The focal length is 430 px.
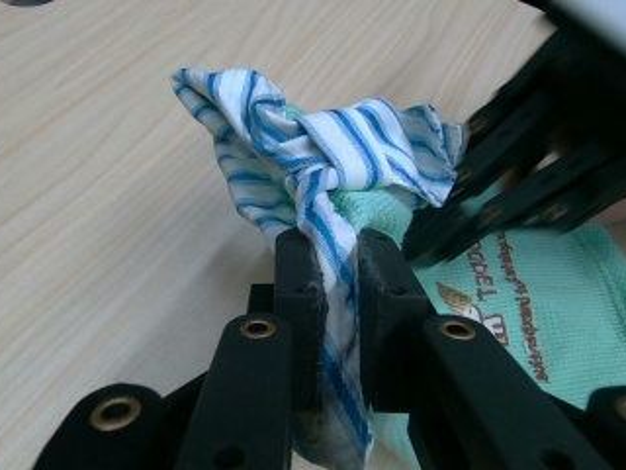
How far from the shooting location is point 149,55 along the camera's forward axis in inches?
10.96

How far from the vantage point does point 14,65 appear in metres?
0.257

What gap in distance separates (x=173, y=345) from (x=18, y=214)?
0.108 m

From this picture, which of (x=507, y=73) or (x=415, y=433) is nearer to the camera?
(x=415, y=433)

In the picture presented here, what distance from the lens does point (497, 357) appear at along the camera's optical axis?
2.55 inches

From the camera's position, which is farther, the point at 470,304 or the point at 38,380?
the point at 470,304

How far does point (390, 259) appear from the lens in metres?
0.091

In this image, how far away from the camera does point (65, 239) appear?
20.4cm

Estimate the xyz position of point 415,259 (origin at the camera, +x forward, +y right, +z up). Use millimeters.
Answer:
(196, 47, -11)

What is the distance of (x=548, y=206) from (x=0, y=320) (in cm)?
23.6

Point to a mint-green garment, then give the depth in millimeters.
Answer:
[585, 316], 219 millimeters

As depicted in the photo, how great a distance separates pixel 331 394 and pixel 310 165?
0.054 meters

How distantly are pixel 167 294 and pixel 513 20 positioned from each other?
0.349m

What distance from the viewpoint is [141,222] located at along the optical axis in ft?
0.706

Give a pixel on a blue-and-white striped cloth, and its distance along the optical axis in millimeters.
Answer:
(319, 159), 107 millimeters

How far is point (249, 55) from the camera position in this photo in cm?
29.1

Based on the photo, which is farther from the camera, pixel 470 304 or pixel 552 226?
pixel 470 304

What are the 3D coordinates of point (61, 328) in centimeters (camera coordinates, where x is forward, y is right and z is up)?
(18.4, -11.2, -4.2)

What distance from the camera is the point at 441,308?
20.6 centimetres
